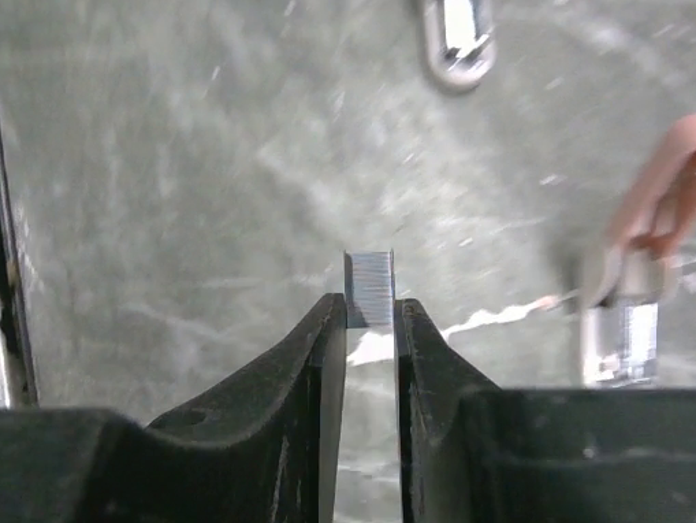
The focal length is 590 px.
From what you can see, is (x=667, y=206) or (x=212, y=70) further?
(x=212, y=70)

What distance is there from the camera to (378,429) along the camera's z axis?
0.214 metres

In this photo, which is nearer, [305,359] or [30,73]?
[305,359]

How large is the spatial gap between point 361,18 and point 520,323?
14.7 cm

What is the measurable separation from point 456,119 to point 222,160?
98 mm

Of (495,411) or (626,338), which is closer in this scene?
(495,411)

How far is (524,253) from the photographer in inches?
9.32

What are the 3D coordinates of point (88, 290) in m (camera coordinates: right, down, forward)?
(-0.091, 0.010, 0.217)

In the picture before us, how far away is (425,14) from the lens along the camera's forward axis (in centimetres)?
25.3

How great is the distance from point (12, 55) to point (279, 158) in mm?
110

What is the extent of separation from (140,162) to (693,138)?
195mm

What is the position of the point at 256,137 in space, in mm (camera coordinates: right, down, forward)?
(-36, -49, 237)

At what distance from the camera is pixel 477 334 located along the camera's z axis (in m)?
0.226

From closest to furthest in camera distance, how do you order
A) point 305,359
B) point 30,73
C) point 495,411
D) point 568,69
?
point 495,411
point 305,359
point 30,73
point 568,69

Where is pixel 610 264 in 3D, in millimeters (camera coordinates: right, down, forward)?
(98, 1, 214)

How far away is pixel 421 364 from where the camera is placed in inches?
3.78

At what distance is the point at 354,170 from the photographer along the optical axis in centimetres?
23.8

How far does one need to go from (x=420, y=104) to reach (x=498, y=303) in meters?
0.089

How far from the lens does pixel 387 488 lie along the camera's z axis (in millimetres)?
210

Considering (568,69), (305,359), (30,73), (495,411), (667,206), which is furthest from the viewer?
(568,69)

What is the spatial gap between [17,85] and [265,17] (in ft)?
0.328

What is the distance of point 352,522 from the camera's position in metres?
0.206

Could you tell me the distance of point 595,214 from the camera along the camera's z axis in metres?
0.244
